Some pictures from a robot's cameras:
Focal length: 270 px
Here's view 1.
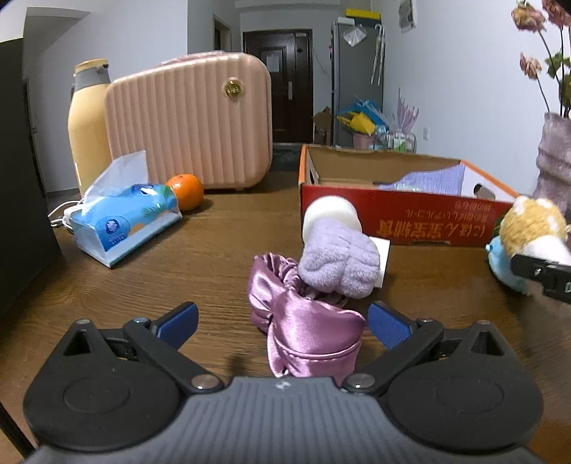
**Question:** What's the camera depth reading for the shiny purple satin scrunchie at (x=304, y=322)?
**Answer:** Roughly 14.0 centimetres

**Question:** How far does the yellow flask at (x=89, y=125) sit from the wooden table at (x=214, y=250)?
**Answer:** Roughly 40.1 centimetres

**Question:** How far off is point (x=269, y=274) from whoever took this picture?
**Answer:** Roughly 18.5 centimetres

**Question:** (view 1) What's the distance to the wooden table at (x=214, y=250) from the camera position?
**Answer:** Roughly 29.7 centimetres

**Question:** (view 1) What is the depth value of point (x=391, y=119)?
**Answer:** Roughly 225.4 centimetres

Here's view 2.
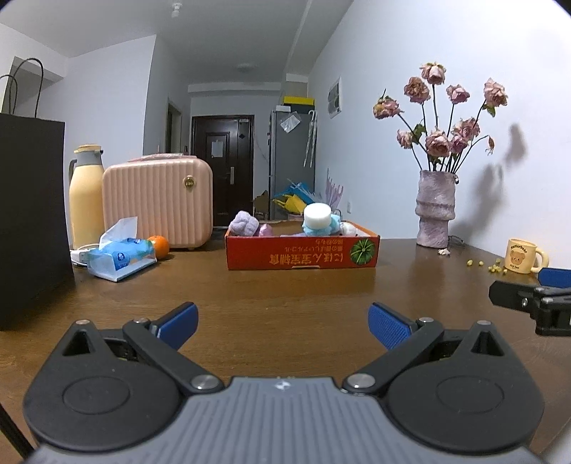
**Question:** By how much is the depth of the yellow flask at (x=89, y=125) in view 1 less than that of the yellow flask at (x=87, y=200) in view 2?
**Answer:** 19.8 centimetres

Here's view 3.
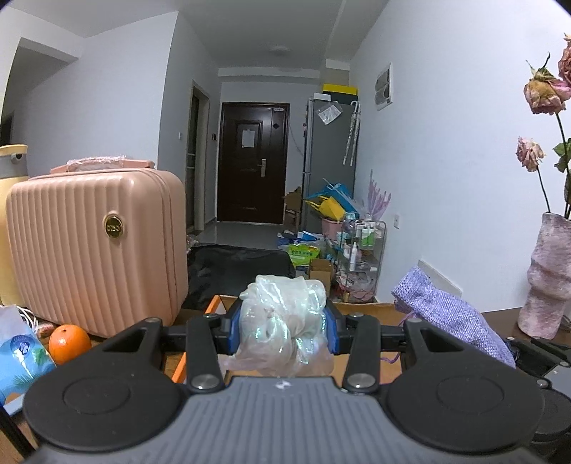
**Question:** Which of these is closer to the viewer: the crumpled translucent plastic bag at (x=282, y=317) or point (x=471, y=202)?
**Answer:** The crumpled translucent plastic bag at (x=282, y=317)

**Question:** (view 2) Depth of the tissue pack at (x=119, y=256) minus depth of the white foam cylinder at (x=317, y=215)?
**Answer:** Roughly -12.7 centimetres

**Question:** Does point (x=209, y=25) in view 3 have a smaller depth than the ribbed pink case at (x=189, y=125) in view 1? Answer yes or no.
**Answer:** No

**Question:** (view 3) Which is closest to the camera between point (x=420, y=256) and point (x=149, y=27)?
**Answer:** Point (x=420, y=256)

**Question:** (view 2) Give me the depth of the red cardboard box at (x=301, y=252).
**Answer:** Roughly 53.4 centimetres

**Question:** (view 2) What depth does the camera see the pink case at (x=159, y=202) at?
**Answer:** Roughly 61.6 centimetres

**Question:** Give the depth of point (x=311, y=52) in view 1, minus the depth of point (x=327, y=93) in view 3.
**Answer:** 94.0 centimetres

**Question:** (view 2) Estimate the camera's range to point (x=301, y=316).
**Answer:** Roughly 35.4 centimetres

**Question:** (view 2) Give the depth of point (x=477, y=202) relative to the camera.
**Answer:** Roughly 76.7 centimetres

